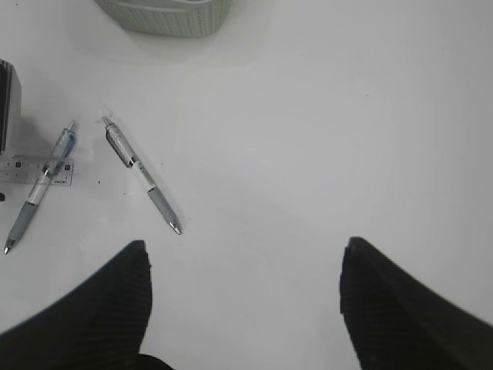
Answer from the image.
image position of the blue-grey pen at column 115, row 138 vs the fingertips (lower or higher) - higher
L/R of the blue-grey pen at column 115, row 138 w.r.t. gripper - left
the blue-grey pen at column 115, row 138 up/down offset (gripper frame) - down 62 millimeters
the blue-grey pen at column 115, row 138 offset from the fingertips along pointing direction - 284 millimeters
